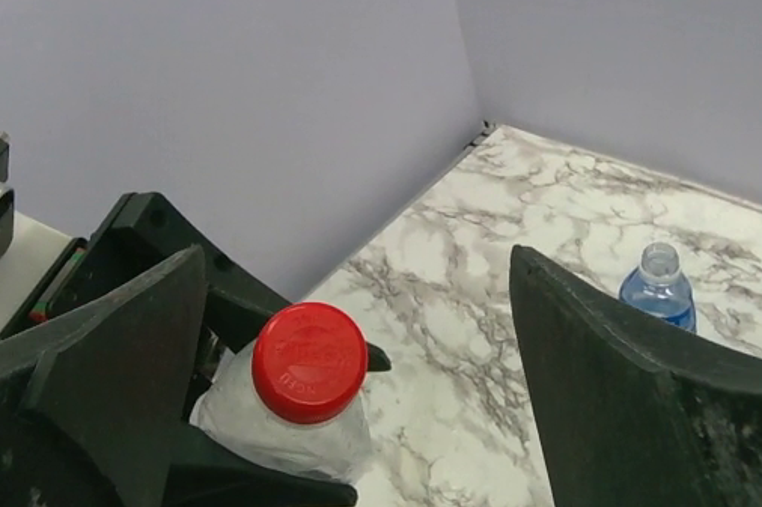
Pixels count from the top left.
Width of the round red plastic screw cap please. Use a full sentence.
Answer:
Edge to edge, the round red plastic screw cap spans 3.1 cm.
